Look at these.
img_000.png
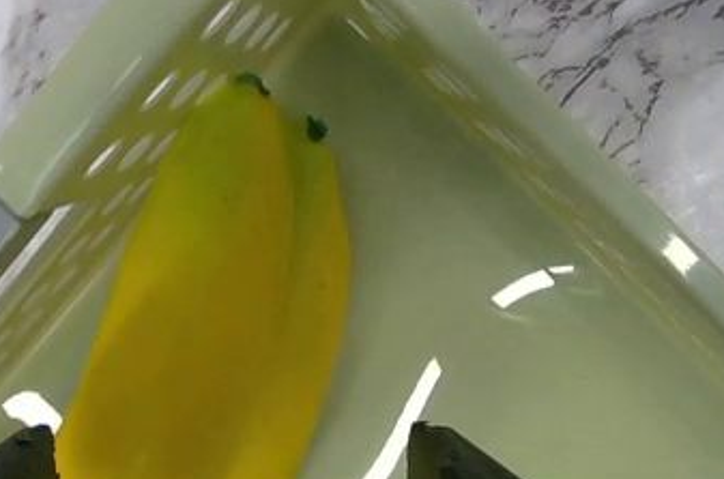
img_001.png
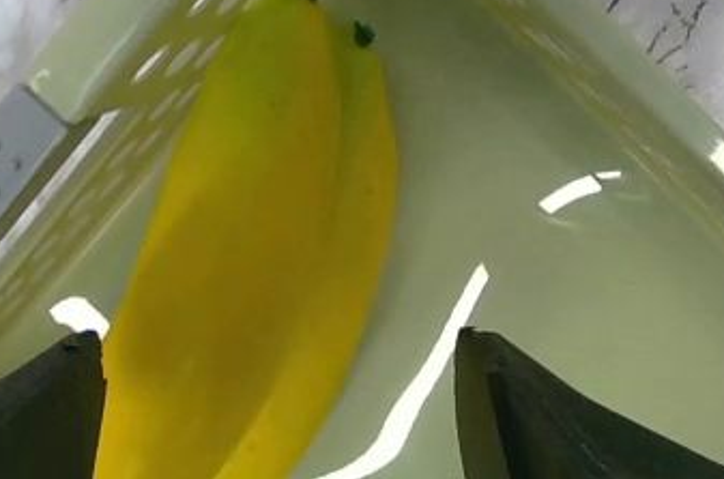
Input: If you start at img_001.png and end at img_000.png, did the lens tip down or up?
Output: up
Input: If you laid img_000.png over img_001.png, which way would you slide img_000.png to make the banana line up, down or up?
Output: up
